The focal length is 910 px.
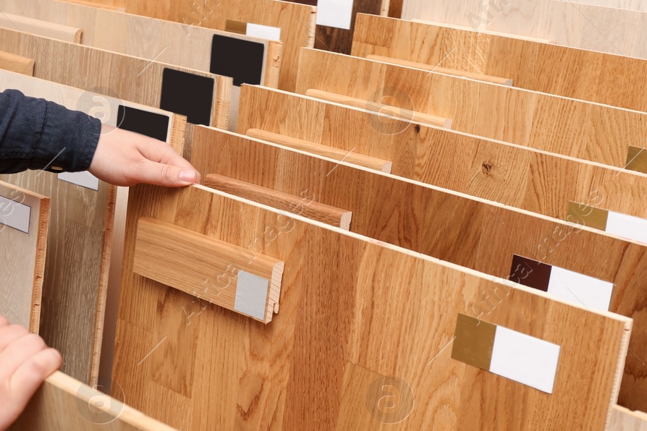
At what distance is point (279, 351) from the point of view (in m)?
1.03

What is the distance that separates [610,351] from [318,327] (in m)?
0.31

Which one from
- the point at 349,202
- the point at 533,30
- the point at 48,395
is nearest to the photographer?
the point at 48,395

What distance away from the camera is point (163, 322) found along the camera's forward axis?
3.71ft

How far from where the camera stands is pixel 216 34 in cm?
152

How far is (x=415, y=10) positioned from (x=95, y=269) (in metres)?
0.94

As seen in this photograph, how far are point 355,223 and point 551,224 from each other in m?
0.24

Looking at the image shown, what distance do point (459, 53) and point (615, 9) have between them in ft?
0.87

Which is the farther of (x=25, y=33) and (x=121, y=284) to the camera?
(x=25, y=33)

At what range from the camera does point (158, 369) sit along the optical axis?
1148mm

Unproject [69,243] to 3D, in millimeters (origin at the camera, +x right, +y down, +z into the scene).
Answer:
(-334, 36, 1183)

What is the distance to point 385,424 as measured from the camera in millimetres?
946

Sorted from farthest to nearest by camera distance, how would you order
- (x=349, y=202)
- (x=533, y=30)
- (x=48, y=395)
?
(x=533, y=30) → (x=349, y=202) → (x=48, y=395)

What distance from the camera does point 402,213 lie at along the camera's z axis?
103 centimetres

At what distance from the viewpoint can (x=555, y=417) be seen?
0.84 m

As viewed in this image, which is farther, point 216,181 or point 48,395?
point 216,181

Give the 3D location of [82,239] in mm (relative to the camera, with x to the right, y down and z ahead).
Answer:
(-313, 31, 1165)

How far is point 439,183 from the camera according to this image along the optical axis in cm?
117

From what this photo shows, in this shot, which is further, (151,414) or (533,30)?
(533,30)

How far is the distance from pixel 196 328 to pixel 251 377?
95mm

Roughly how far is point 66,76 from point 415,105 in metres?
0.57

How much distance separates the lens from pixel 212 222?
1041 millimetres

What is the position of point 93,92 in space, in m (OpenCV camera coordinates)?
(-0.32, -0.17, 1.27)
